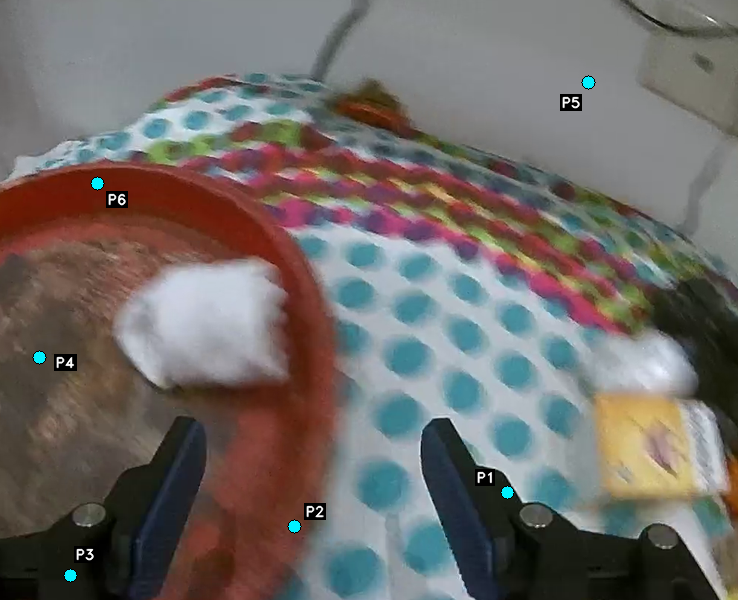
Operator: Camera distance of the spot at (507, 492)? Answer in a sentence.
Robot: The spot at (507, 492) appears at a camera distance of 8.6 cm.
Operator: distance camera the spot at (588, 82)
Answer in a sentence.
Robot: The distance between the camera and the spot at (588, 82) comes out to 31.9 cm.
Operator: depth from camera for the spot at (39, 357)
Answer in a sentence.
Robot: From the viewpoint of this photo, the spot at (39, 357) is 20.2 cm away.
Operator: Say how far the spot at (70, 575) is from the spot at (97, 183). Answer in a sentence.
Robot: A straight line from the spot at (70, 575) to the spot at (97, 183) would be 28.6 cm long.
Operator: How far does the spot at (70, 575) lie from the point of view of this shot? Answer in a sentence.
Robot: Measured from the camera, the spot at (70, 575) is 5.1 cm away.
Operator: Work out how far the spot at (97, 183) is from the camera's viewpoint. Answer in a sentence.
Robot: The estimated depth of the spot at (97, 183) from the camera is 26.7 cm.
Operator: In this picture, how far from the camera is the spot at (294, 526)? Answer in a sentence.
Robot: In this image, the depth of the spot at (294, 526) is roughly 13.7 cm.
